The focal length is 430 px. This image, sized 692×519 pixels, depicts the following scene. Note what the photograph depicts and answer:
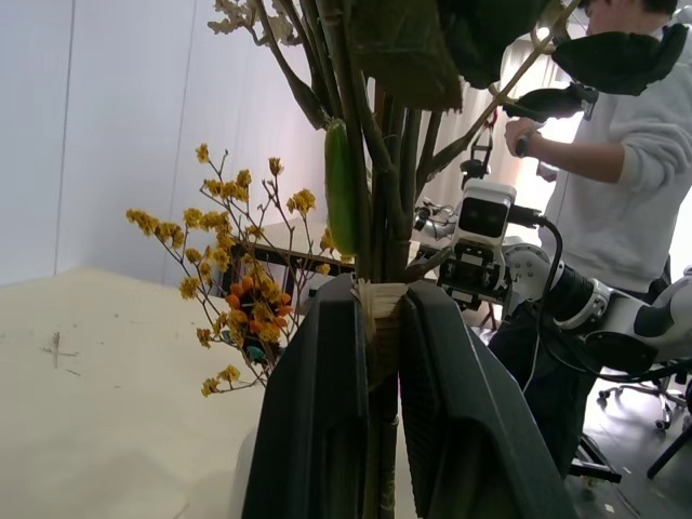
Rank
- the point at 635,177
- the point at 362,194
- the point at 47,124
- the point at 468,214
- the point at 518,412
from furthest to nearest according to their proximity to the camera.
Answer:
the point at 635,177 → the point at 47,124 → the point at 468,214 → the point at 362,194 → the point at 518,412

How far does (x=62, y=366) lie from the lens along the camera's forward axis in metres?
0.49

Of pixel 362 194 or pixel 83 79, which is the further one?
pixel 83 79

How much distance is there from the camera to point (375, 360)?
87 millimetres

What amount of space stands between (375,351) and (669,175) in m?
1.19

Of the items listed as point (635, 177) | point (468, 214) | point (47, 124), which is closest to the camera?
point (468, 214)

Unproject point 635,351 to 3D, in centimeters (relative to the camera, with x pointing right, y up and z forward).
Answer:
(28.3, -9.0, 41.1)

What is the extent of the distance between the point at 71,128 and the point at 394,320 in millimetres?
816

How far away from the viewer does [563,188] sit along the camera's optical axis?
1135mm

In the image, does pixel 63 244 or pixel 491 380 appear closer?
pixel 491 380

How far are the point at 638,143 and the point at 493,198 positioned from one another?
85.1 centimetres

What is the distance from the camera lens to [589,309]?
42.5 cm

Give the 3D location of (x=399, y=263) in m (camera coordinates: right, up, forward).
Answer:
(0.012, -0.001, 0.093)

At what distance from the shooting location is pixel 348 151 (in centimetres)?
8.3

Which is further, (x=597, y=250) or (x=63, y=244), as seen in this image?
(x=597, y=250)

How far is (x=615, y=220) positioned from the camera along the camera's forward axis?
1054mm

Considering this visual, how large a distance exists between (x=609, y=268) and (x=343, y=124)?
3.901 feet

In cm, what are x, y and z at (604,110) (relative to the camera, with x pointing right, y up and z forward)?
(65.8, 37.9, 106.7)

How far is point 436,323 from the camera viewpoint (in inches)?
2.96

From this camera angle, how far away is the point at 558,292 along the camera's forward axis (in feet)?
1.40

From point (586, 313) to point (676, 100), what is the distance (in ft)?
2.84

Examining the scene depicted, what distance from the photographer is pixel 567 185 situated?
3.678 feet
